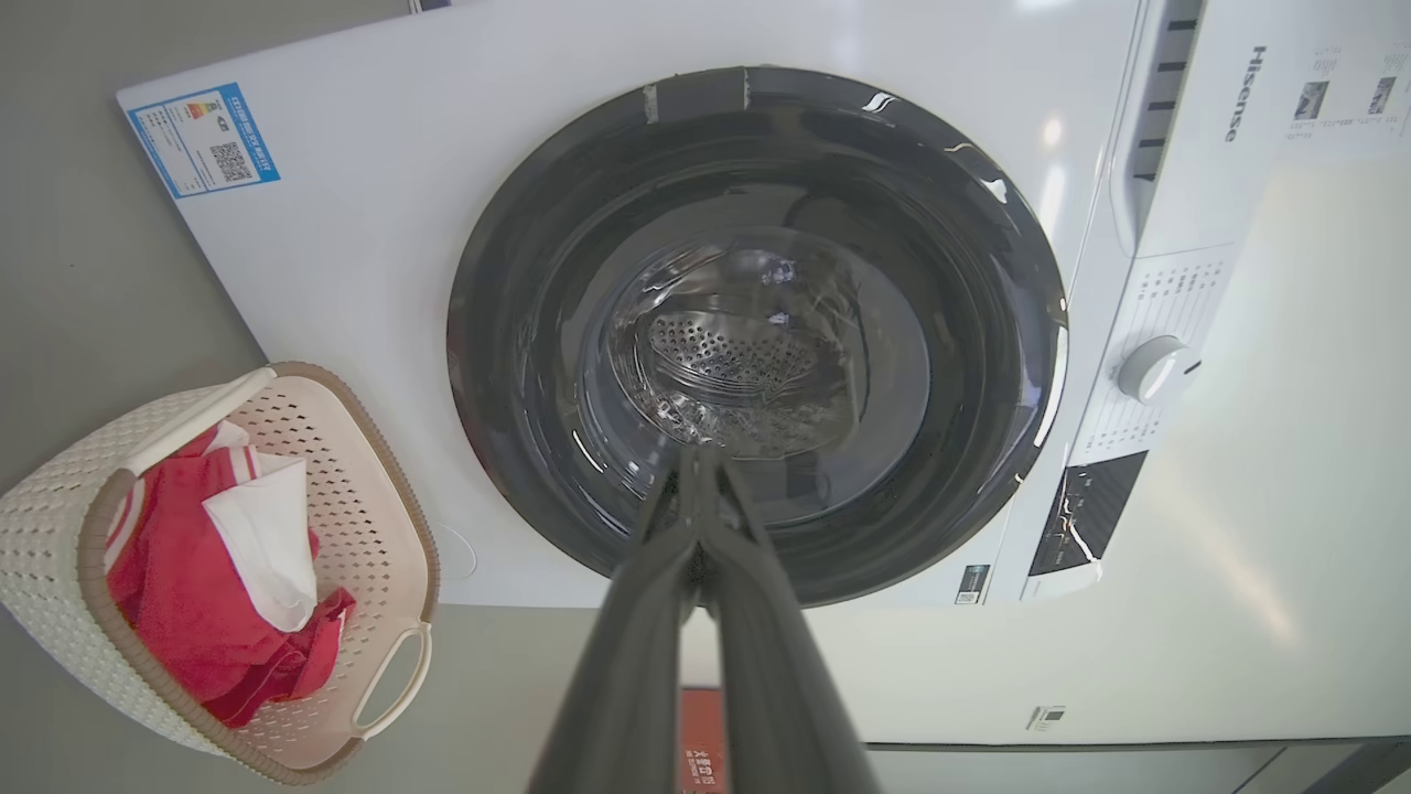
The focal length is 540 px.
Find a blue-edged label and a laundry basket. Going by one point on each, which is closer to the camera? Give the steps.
Blue-edged label: pixel (198, 130), depth ≈ 36.2 cm
Laundry basket: pixel (291, 404), depth ≈ 40.6 cm
Comparison: 36.2 < 40.6
Closer: blue-edged label
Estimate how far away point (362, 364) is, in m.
0.465
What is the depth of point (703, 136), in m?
0.316
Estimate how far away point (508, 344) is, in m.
0.409
